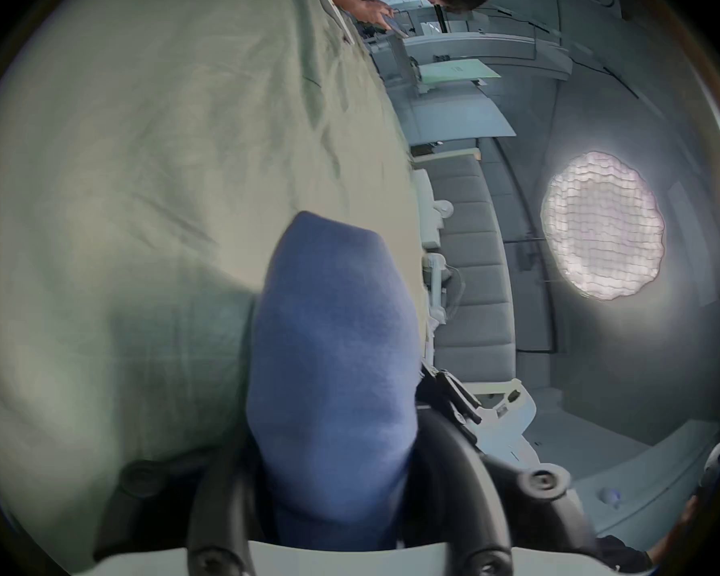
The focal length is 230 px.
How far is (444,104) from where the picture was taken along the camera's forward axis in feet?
8.558

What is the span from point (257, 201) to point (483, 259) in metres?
0.954

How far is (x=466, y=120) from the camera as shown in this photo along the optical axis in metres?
2.323

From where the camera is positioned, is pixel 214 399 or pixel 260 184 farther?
pixel 260 184

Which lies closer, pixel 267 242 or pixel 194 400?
pixel 194 400

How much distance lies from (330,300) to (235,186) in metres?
0.091

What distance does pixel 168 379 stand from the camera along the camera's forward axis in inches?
2.46

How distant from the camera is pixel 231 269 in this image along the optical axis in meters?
0.098

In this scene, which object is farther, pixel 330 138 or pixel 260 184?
pixel 330 138

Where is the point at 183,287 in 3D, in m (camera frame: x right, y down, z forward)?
(-0.070, -0.001, 0.073)

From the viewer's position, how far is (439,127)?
2.445 m

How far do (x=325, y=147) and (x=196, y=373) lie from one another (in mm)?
229

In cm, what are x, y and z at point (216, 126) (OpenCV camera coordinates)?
(-7.7, -8.9, 8.8)

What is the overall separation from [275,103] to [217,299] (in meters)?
0.158

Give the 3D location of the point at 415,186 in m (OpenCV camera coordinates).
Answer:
(0.207, -0.372, 0.777)

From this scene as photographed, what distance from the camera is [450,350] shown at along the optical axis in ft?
2.752

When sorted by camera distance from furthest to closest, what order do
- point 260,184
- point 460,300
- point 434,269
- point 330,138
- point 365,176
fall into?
point 460,300 → point 434,269 → point 365,176 → point 330,138 → point 260,184

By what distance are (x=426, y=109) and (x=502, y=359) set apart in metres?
3.602

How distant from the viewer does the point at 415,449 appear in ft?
0.207

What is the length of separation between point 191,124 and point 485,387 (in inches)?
37.03

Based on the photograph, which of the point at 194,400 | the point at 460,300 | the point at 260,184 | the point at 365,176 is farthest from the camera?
the point at 460,300

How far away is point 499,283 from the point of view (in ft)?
2.695

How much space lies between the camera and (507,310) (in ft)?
2.588
